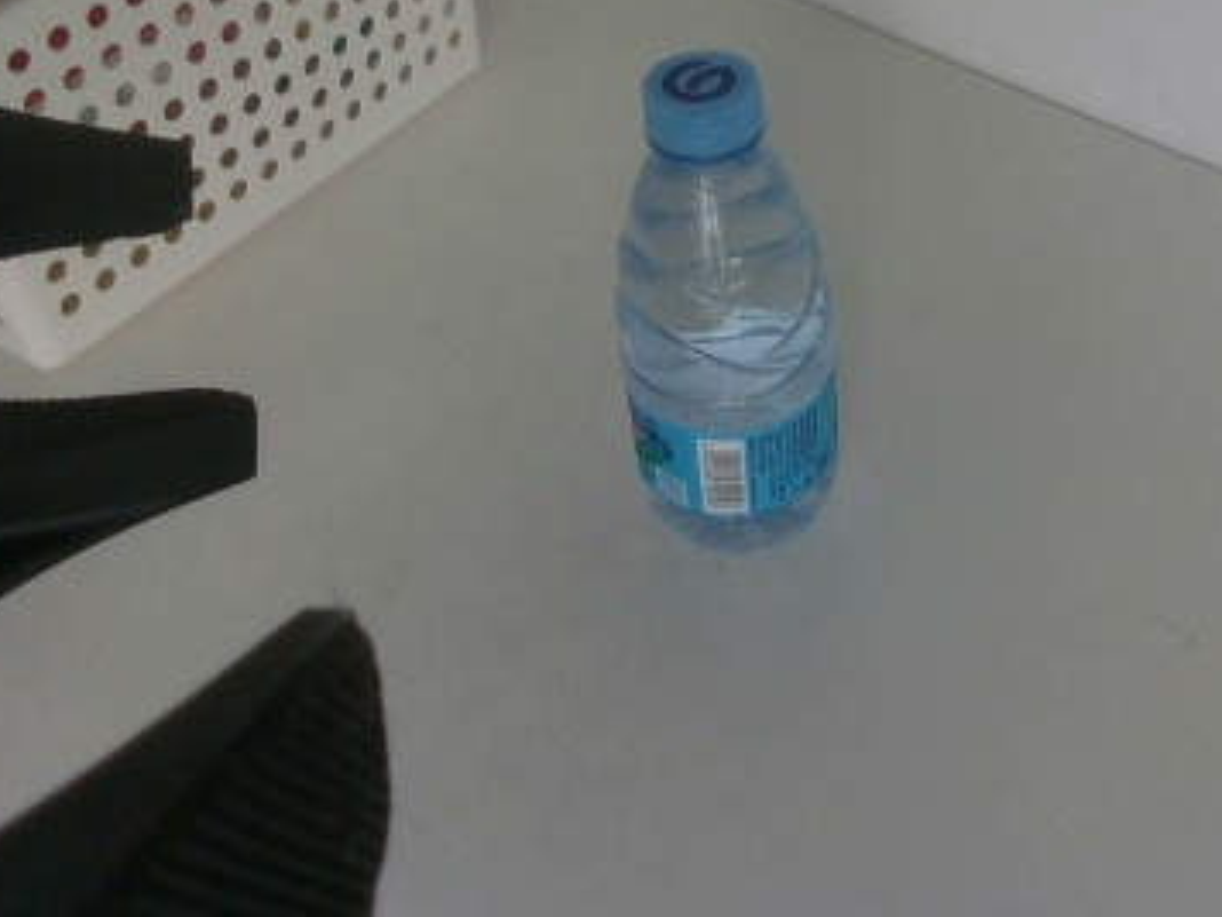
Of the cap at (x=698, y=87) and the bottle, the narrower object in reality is the cap.
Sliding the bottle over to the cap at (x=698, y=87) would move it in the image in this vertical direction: up.
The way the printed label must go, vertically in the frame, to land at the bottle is up.
